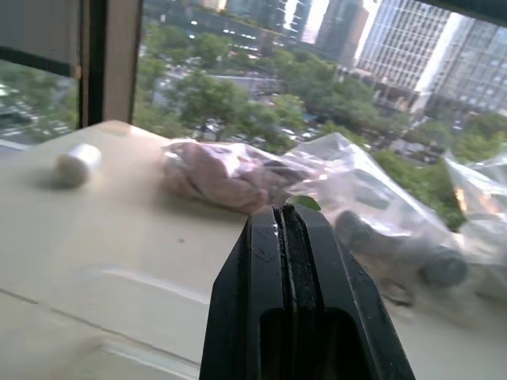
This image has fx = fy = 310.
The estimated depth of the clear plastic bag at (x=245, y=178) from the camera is forty-three centimetres.
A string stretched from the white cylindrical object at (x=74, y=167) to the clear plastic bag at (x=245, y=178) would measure twenty-two centimetres.
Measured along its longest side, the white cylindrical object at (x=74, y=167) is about six centimetres.
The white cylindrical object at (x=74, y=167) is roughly four centimetres across.
